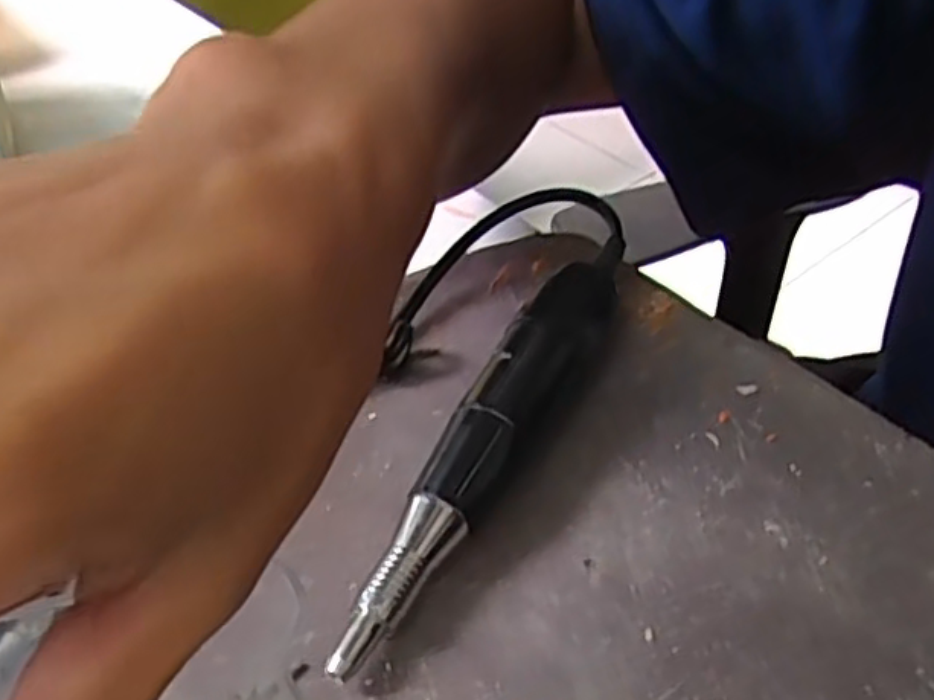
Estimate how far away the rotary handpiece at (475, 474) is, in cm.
26.2
